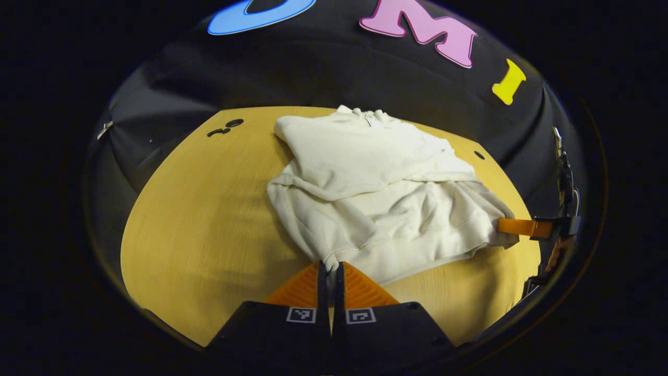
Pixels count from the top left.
In three-dimensional space, how far apart are point [424, 235] and point [246, 118]?
A. 107.0 centimeters B. 53.0 centimeters
B

Point [246, 118] — depth?
A. 57.5 centimeters B. 83.0 centimeters C. 39.8 centimeters D. 27.5 centimeters
C

Determine whether point [439, 204] is located at a distance greater than 52 centimeters from the camera.
A. Yes B. No
B

How far does point [424, 235] lie from the point of view of this shot?
A. 6.2 centimeters B. 9.2 centimeters C. 13.5 centimeters D. 19.9 centimeters
D

